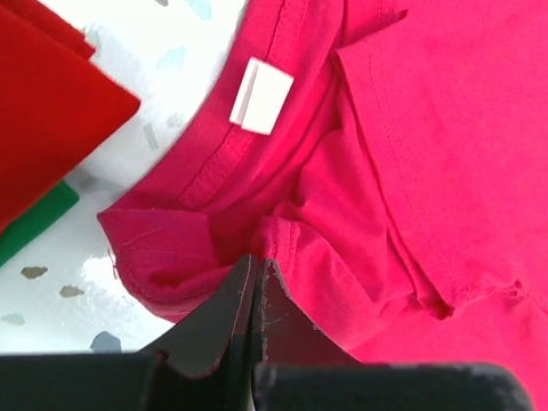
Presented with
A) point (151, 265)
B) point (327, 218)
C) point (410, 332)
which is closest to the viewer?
point (151, 265)

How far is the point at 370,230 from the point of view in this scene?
21.1 centimetres

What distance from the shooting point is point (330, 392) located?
0.106 feet

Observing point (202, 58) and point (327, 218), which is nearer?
point (202, 58)

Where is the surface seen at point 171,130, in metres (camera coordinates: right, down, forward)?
(-0.042, -0.031, 0.182)

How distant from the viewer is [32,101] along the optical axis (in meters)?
0.122

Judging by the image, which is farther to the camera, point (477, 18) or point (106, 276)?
point (477, 18)

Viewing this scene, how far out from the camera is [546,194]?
10.90 inches

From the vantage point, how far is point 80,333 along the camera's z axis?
0.621 feet

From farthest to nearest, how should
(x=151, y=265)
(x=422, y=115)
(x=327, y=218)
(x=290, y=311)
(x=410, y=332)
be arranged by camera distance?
(x=410, y=332), (x=422, y=115), (x=327, y=218), (x=151, y=265), (x=290, y=311)

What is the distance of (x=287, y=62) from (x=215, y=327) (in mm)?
132

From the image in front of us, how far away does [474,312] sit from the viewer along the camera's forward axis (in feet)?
0.902

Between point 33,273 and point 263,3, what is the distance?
0.142 meters

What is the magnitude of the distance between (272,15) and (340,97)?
0.046 meters

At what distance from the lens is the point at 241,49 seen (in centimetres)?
18.2

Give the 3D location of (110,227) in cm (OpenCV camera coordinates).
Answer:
(-6.4, 0.9, 17.5)

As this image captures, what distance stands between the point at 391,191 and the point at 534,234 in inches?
5.15

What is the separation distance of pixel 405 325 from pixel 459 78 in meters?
0.138

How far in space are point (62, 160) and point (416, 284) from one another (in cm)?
17.8

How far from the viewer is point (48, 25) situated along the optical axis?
133mm

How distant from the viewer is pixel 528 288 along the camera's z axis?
0.290 m

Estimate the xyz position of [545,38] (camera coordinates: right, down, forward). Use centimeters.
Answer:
(15.3, -9.4, 24.3)

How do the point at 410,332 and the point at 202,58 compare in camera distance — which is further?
the point at 410,332
